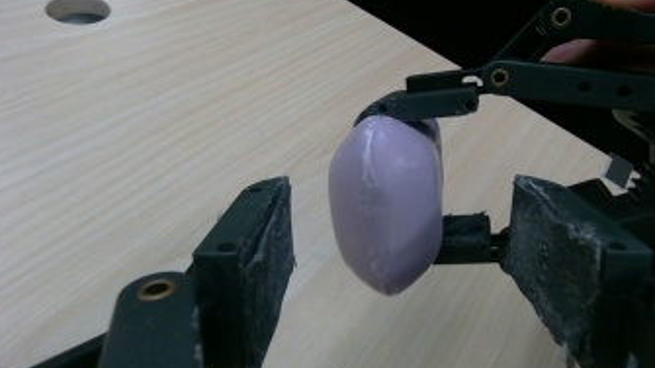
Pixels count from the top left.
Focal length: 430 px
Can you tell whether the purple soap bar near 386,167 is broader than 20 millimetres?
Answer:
Yes.
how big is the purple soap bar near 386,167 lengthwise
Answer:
4.9 centimetres.
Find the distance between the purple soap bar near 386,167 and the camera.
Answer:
11.2 centimetres.
